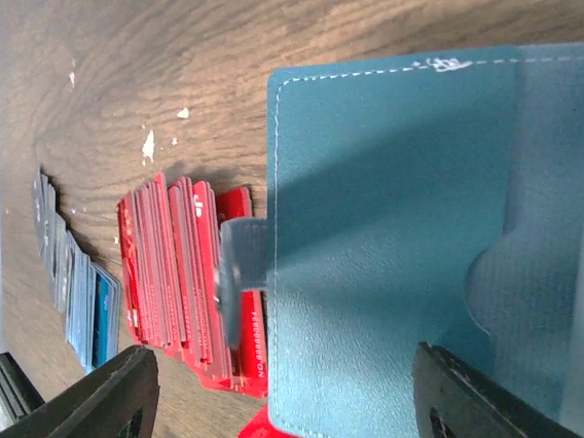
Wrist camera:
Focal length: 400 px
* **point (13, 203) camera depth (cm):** 51.9
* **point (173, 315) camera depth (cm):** 19.7
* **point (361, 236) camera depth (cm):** 9.9
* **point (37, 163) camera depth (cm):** 42.6
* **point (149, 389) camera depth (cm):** 9.1
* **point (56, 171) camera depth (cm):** 37.6
